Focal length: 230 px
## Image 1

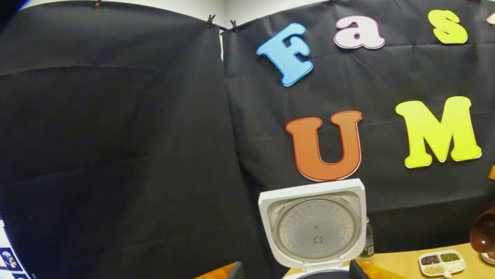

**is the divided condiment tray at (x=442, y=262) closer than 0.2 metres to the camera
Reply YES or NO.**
NO.

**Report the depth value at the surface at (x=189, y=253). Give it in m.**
0.731 metres.

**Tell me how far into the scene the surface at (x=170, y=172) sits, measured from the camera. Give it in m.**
0.784 metres.

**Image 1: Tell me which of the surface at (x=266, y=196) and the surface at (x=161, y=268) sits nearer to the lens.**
The surface at (x=266, y=196).

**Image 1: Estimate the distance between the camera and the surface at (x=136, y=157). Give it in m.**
0.711 metres.

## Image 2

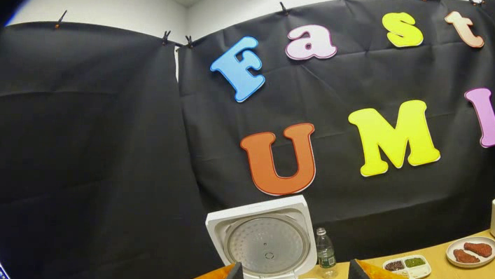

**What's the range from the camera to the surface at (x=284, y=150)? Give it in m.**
0.869 metres.

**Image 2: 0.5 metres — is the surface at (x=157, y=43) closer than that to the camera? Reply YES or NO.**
NO.

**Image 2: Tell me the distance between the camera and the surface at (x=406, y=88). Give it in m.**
0.677 metres.

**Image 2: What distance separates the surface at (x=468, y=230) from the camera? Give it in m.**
0.492 metres.

